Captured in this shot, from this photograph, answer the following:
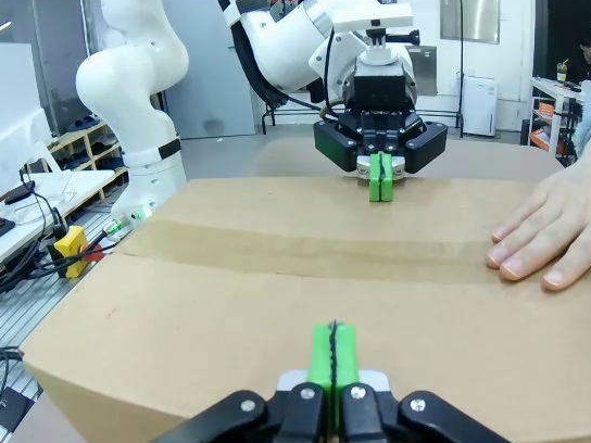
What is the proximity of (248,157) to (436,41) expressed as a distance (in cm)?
213.4

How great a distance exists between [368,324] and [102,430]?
0.532ft

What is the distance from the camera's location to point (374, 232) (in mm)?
255

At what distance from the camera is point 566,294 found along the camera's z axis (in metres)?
0.174

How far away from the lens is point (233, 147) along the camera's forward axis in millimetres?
3698

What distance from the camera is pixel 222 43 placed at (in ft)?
11.394

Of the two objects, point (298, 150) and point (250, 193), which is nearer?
point (250, 193)

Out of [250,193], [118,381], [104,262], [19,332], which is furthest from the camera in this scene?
[19,332]

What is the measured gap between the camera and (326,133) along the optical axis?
33.9 cm

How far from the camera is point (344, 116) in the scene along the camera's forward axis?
359 millimetres

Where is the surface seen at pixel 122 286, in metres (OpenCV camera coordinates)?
(-0.109, 0.039, 0.224)

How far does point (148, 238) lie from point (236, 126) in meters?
3.818

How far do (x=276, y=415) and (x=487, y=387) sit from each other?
0.095 metres

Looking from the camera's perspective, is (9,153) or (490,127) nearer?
(9,153)

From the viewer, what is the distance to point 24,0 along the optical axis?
6.875ft

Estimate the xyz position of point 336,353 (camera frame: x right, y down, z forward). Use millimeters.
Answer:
(13, 44, 124)

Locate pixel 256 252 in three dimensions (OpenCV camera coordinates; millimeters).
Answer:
(-25, 20, 247)

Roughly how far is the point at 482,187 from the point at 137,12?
605mm

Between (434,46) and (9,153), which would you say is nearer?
(9,153)

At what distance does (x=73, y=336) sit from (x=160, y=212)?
146 millimetres

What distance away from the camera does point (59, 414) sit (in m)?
0.249

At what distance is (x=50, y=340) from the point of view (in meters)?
0.181

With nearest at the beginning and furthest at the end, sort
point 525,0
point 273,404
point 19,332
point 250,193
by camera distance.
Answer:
point 273,404
point 250,193
point 19,332
point 525,0
